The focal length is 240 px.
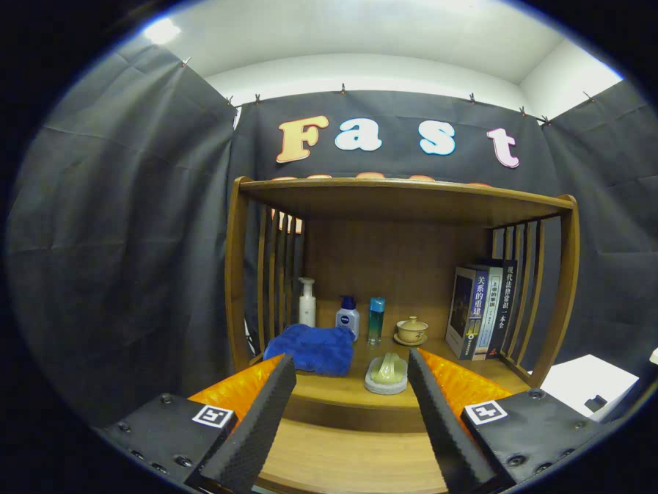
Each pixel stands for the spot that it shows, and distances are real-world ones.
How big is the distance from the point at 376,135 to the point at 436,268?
931mm

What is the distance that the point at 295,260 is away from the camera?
0.666 m

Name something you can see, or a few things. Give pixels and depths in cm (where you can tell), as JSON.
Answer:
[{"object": "soap dish", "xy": [386, 373], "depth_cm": 35.6}, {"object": "blue-capped bottle", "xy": [348, 315], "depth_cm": 60.9}, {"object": "wooden tabletop", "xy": [346, 456]}, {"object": "books", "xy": [477, 309], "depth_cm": 44.2}, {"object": "saucer", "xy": [419, 343], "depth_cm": 55.9}, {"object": "teal bottle", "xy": [376, 320], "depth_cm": 59.2}]

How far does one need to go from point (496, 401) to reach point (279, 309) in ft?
1.773

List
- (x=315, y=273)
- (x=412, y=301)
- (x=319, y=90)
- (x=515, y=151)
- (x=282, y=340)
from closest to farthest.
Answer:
(x=282, y=340)
(x=412, y=301)
(x=315, y=273)
(x=515, y=151)
(x=319, y=90)

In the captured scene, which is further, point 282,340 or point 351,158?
point 351,158

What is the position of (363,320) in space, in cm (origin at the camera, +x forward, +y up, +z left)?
(67.9, -25.0, -10.0)

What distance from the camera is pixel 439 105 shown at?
1067 mm

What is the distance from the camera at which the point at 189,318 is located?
3.240 feet

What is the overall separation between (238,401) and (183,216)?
114.8 centimetres

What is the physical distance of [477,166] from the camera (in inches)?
38.98

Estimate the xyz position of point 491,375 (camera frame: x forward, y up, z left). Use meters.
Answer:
(0.347, -0.308, -0.335)

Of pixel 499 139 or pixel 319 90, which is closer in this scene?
pixel 499 139

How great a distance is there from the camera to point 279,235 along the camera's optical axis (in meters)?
0.546

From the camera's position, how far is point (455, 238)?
24.62 inches

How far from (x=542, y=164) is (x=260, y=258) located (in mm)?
1478

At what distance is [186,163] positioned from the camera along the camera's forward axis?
3.250 ft

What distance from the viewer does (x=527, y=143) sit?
0.884 meters
